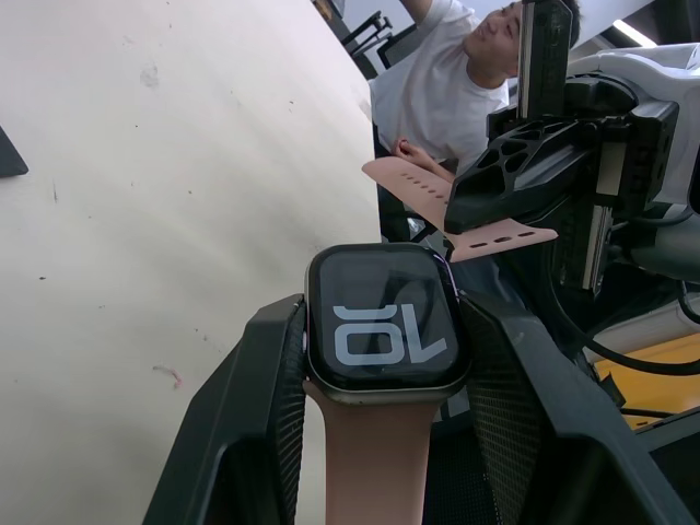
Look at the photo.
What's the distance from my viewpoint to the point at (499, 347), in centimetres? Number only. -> 7.5
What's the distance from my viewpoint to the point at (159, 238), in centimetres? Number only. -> 16.4
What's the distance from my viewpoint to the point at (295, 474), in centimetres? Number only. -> 8.0
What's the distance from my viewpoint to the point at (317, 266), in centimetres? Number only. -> 10.1
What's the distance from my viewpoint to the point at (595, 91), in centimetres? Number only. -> 14.7
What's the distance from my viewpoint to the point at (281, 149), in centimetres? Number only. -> 28.7
